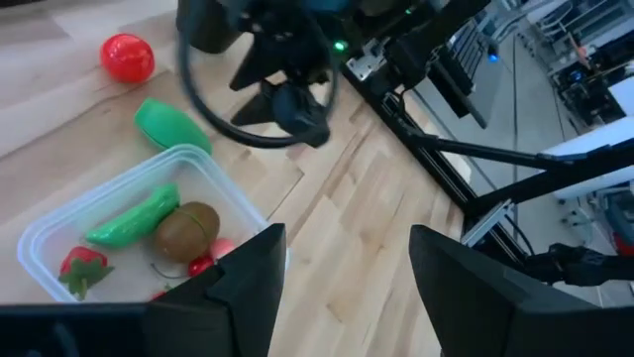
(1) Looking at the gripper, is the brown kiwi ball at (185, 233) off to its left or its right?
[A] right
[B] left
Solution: [B]
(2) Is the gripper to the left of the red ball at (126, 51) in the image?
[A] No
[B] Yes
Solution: [A]
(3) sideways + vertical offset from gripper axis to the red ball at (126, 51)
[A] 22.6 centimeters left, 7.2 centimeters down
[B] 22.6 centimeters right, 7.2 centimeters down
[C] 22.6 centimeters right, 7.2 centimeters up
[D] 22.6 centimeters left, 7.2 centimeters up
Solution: [D]
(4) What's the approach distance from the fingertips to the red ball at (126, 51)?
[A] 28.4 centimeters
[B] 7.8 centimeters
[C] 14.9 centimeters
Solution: [A]
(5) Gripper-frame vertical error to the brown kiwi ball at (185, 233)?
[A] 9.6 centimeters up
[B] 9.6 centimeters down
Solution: [B]
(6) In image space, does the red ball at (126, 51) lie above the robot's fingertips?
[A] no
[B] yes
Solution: [B]
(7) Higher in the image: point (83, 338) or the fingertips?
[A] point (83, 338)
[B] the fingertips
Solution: [B]
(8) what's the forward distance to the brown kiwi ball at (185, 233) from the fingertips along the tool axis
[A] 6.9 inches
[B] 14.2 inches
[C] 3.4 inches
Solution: [A]
